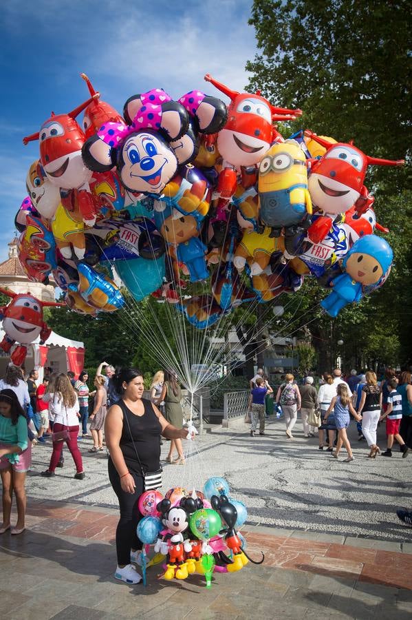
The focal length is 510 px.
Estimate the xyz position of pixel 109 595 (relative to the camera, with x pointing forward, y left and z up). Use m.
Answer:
(3.98, 0.76, -2.25)

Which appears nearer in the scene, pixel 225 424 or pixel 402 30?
pixel 402 30

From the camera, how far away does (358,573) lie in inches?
170

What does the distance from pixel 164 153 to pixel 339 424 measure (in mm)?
6835

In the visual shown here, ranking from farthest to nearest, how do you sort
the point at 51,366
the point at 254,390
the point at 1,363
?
the point at 1,363 → the point at 51,366 → the point at 254,390

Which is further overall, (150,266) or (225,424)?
(225,424)

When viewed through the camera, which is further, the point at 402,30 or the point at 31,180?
the point at 402,30

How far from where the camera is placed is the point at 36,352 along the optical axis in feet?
48.3

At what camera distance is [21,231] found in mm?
5895

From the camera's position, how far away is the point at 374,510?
6406 mm

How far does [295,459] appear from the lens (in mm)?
9875

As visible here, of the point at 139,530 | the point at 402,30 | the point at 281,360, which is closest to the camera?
the point at 139,530

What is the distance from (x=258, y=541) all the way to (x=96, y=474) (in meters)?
4.01

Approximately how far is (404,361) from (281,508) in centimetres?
2988

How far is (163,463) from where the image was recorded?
9.24 metres

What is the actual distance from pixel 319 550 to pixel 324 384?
663cm

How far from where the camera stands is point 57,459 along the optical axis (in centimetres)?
819

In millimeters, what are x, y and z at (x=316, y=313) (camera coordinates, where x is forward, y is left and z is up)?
(21750, -4765, -163)

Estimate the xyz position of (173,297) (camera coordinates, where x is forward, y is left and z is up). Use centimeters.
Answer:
(625, 40, 16)

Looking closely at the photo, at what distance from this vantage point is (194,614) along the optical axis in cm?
367

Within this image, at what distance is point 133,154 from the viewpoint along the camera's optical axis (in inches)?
167

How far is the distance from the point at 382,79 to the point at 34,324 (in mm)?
9881

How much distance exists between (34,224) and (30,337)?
1616 millimetres
